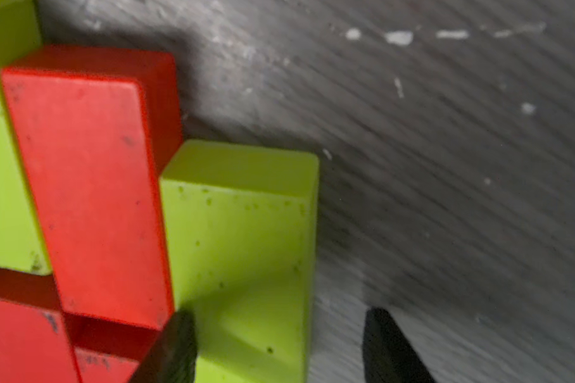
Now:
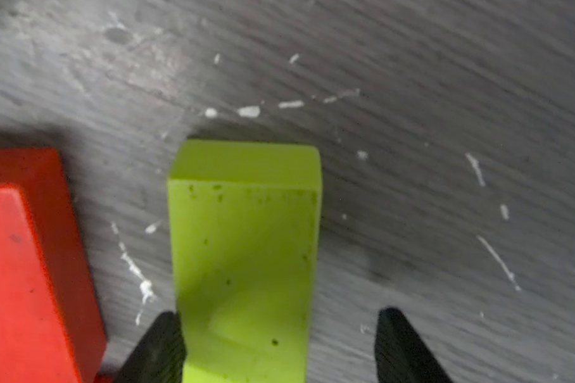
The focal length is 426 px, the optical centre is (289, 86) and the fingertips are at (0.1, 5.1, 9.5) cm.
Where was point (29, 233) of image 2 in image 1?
[142, 137]
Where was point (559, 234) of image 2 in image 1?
out of view
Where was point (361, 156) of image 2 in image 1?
[527, 110]
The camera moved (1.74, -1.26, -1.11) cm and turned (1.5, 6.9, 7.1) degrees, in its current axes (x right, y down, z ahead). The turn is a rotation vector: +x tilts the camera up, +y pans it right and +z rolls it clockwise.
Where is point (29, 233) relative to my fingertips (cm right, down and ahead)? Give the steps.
Match in image 1: (142, 137)
Lens distortion: small
Corrected for the turn = (142, 137) rotated by (-1.5, -6.9, -7.1) degrees = (90, 173)
Shift in x = 90 - 29 = 61 px
Pixels from centre = 90 - 289 = -199 px
Depth = (focal length * move right - pixels from centre * move ahead) / shift = (426 * 1.74 - (-199) * (-1.11)) / 61 = (741.24 - 220.89) / 61 = 520.35 / 61 = 8.5 cm
Right of the camera ≈ -5.2 cm
Down from the camera ≈ 2.7 cm
Offset = (right, down, depth) - fingertips = (-5.2, 2.7, 8.5) - (0.1, 5.1, 9.5) = (-5.3, -2.4, -1.0) cm
Between the fingers? no
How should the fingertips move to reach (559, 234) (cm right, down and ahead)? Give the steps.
Match in image 1: out of view, so can't triangulate
Depth by eye ≈ 9.6 cm
Right of the camera ≈ 6.1 cm
Down from the camera ≈ 3.1 cm
Offset = (right, down, depth) - fingertips = (6.1, 3.1, 9.6) - (0.1, 5.1, 9.5) = (6.0, -2.0, 0.1) cm
Between the fingers? no
